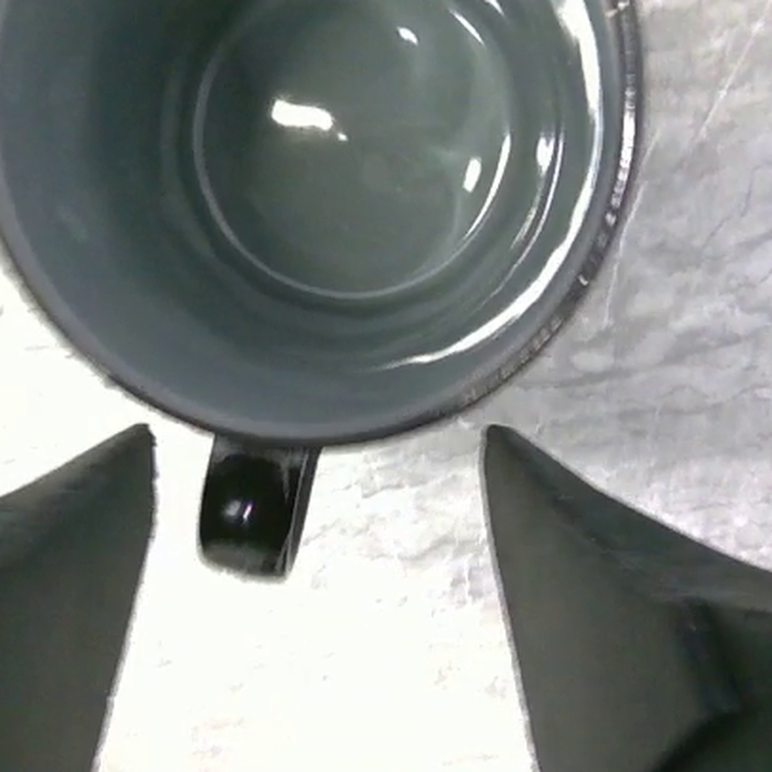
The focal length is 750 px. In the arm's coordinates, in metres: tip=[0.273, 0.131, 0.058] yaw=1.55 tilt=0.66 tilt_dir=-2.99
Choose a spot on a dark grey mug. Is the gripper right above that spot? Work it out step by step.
Dark grey mug: pixel (295, 149)
Going straight down, the gripper lands at: (318, 444)
Offset right in the image ≈ -0.013 m
Offset up in the image ≈ 0.059 m
Image right, in the arm's axes = (cos(yaw), sin(yaw)) = (cos(1.55), sin(1.55)) = (0.021, 1.000)
Image up, in the arm's axes = (-sin(yaw), cos(yaw)) = (-1.000, 0.021)
Move = offset right · image right + offset up · image up = -0.013 · (0.021, 1.000) + 0.059 · (-1.000, 0.021) = (-0.059, -0.012) m
Target = tip + move = (0.273, 0.131) + (-0.059, -0.012) = (0.214, 0.119) m
Distance to move = √((-0.059)² + (-0.012)²) = 0.060 m
Lined up (within 0.02 m)? 0.060 ≥ 0.02, so no
